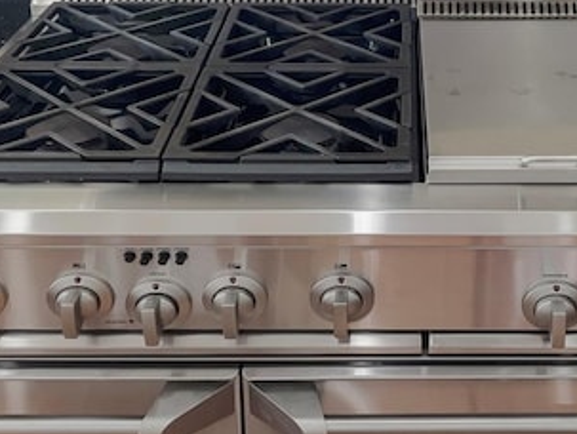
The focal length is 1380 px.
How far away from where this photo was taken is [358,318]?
4.86 ft

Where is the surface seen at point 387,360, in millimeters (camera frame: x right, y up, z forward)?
(109, -159, 1518)

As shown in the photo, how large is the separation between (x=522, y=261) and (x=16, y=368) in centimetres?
57

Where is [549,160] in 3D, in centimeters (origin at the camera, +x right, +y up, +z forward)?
(28, 6, 148)

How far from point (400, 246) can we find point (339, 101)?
278mm

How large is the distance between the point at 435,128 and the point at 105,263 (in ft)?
1.31

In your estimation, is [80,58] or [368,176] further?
[80,58]

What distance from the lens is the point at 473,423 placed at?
1503 millimetres

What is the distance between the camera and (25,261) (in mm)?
1492

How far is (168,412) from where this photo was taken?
1.51m

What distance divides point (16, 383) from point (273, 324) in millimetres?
294

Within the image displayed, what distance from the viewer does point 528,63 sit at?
1.78 meters

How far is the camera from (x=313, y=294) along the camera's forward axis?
4.83ft

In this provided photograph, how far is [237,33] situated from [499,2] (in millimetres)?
402

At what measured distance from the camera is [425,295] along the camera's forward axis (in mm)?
1469

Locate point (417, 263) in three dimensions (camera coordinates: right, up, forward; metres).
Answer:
(0.14, -0.05, 1.45)

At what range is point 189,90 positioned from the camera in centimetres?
170

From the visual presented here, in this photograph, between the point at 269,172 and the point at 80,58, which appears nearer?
the point at 269,172

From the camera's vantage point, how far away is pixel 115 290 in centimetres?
149

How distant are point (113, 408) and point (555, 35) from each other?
2.69 ft
